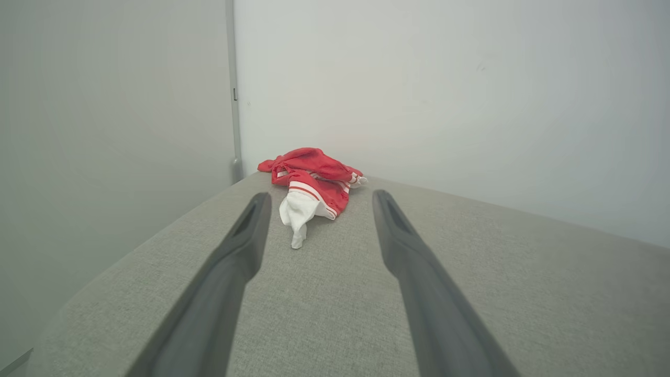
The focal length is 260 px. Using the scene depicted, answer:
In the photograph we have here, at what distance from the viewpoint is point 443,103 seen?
625 millimetres

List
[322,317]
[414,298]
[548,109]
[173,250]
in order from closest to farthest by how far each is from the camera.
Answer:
[414,298], [322,317], [173,250], [548,109]

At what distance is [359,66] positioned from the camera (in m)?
0.66

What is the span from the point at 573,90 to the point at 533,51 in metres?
0.12

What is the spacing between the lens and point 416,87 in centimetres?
63.1

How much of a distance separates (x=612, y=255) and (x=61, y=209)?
0.91 meters

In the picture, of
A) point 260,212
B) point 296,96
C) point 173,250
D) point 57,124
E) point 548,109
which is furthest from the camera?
point 296,96

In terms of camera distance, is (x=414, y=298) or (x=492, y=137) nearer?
(x=414, y=298)

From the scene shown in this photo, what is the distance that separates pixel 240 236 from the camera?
82mm

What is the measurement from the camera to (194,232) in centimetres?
34.5

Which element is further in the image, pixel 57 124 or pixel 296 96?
pixel 296 96

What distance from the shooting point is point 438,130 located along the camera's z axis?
2.127ft

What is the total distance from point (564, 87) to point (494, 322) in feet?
1.87

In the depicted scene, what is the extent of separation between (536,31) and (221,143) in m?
0.84

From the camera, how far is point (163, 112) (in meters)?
0.58

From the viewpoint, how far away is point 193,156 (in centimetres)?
69.2

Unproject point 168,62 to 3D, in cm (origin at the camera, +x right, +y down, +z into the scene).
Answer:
(-36.8, -26.7, 56.0)

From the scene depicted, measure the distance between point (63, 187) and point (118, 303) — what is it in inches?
13.16

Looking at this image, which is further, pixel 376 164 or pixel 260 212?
pixel 376 164

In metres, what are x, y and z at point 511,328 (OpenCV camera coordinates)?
(0.174, 0.143, 0.241)

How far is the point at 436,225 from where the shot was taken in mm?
387

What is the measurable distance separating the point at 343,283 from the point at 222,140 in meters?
0.66

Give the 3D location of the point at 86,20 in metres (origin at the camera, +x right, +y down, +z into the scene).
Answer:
(-0.416, -0.272, 0.403)
